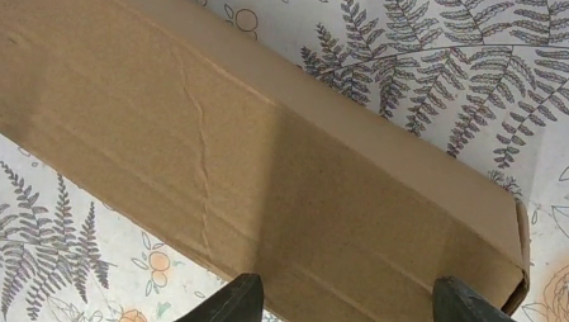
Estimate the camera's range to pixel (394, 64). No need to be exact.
23 centimeters.
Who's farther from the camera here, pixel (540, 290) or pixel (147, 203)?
Pixel (540, 290).
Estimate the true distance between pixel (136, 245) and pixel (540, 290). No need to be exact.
21 centimeters.
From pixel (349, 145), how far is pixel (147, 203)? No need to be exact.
6 centimeters.
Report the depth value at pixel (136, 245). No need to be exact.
30 centimeters.
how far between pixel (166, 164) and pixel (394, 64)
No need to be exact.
12 centimeters.
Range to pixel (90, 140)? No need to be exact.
17 centimeters.
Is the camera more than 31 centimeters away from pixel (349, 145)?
No.
